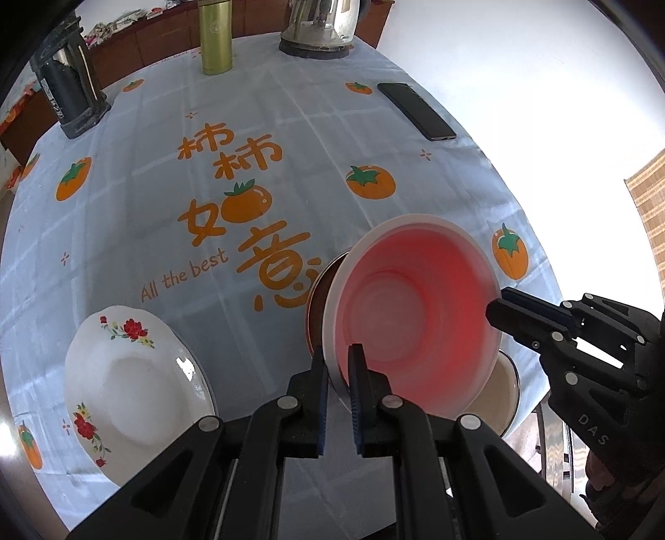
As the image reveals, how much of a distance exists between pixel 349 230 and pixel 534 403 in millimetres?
350

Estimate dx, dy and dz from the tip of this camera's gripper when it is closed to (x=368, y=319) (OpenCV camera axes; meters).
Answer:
(0.022, -0.013, 0.036)

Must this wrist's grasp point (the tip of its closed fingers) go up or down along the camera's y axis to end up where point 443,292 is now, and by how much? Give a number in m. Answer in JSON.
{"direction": "up", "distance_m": 0.030}

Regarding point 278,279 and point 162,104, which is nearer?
point 278,279

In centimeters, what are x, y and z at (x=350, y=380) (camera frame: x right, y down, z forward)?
(0.6, 3.8, 9.9)

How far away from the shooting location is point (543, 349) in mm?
97

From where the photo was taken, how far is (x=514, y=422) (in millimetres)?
240

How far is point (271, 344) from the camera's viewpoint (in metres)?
0.22

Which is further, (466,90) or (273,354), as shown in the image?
(466,90)

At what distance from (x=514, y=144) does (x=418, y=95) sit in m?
1.30

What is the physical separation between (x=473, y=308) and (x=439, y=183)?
0.23m

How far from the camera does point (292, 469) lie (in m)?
0.19

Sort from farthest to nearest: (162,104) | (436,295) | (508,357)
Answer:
1. (162,104)
2. (508,357)
3. (436,295)

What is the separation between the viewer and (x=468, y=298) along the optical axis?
15.1 cm

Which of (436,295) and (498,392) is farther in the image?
(498,392)

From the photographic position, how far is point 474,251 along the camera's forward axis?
0.13 metres

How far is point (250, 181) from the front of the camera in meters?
0.26

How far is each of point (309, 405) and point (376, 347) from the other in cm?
9.4

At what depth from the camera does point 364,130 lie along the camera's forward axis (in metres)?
0.32

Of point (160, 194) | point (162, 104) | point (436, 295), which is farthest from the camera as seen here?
point (162, 104)

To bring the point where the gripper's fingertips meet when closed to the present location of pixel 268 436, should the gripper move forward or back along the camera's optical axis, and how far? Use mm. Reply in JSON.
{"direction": "back", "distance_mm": 67}

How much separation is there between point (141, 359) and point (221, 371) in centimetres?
8.1

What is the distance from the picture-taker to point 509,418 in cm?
19.3

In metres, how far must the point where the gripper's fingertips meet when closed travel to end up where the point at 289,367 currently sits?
0.10

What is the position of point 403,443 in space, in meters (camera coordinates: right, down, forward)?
(0.019, 0.044, 0.061)

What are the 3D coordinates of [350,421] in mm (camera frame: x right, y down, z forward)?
(14, 126, 214)
